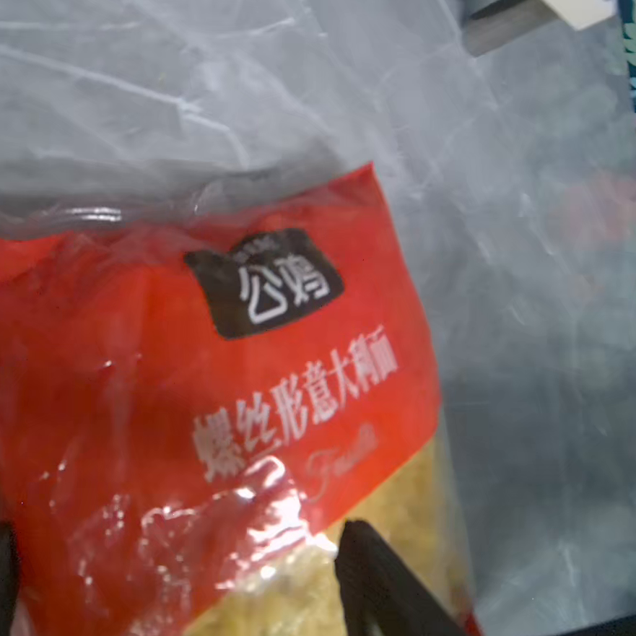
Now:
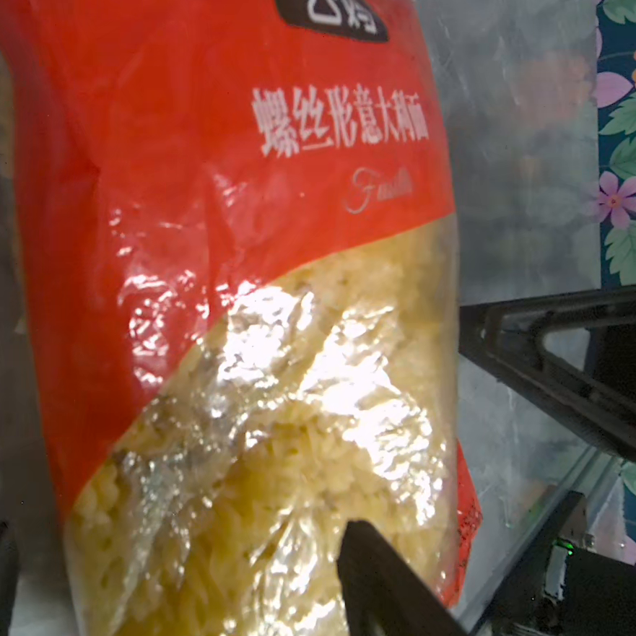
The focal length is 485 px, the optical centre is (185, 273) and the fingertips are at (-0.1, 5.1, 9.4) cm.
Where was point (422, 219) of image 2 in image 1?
[393, 466]
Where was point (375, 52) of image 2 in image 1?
[328, 314]
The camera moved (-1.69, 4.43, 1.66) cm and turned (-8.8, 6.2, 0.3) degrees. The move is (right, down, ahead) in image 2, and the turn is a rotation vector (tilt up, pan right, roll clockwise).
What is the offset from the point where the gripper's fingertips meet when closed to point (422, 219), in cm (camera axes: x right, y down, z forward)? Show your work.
Match in image 1: (393, 466)
Lens distortion: small, but non-square pixels can throw off triangulation
Estimated depth ≈ 13.2 cm
Right of the camera = (x − centre x) × depth / focal length = (422 − 185) × 13.2 / 485 = 6.5 cm
Down from the camera = (y − centre y) × depth / focal length = (219 − 273) × 13.2 / 485 = -1.5 cm
Offset = (right, down, depth) − fingertips = (6.5, -1.5, 13.2) − (-0.1, 5.1, 9.4) = (6.6, -6.6, 3.8) cm
If I closed now, would that point be between the fingertips? no
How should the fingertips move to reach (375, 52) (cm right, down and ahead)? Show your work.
Match in image 1: (328, 314)
Lens distortion: small
With the camera's turn undone = (328, 314) rotated by (8.8, -6.2, -0.3) degrees = (272, 239)
Parallax in y = 239 − 52 = 187 px
Pixels from centre = 239 − 273 = -34 px
Depth = (focal length × move down − pixels from centre × move ahead) / parallax = (485 × 4.43 − (-34) × 1.66) / 187 = (2148.55 − (-56.44)) / 187 = 2204.99 / 187 = 11.8 cm
Right of the camera ≈ 4.7 cm
Down from the camera ≈ -5.1 cm
Offset = (right, down, depth) − fingertips = (4.7, -5.1, 11.8) − (-0.1, 5.1, 9.4) = (4.8, -10.2, 2.4) cm
If I closed now, would that point be between the fingertips? no
